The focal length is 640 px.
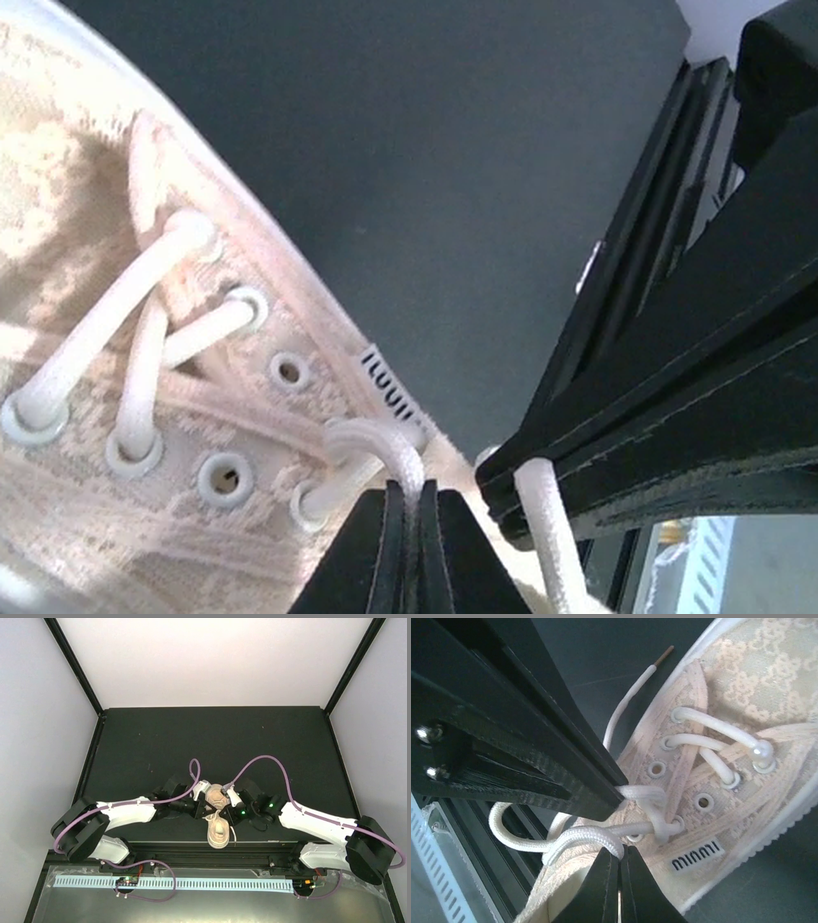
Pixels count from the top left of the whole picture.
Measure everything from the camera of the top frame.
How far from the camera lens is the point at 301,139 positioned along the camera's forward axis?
210 mm

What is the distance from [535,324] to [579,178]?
0.327 feet

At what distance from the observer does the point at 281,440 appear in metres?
0.11

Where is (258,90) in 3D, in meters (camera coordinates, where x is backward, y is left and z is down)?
(-0.203, 0.048, -0.069)

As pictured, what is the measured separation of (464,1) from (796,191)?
0.24 m

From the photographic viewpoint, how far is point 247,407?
0.369 feet

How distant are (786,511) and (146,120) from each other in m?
0.14

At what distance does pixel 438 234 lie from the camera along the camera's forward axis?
0.25 metres

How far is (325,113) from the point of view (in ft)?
0.72

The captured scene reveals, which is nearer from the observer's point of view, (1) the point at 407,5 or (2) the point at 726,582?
(1) the point at 407,5

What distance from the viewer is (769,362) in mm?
86

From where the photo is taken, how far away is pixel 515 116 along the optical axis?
1.006 feet

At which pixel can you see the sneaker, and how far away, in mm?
(27, 281), 115 mm

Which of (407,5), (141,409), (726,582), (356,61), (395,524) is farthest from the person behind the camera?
(726,582)

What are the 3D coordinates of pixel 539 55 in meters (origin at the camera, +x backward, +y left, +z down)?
(-0.338, -0.069, -0.133)

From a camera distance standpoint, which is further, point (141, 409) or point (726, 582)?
point (726, 582)

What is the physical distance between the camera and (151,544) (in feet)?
0.32

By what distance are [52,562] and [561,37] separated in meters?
0.35
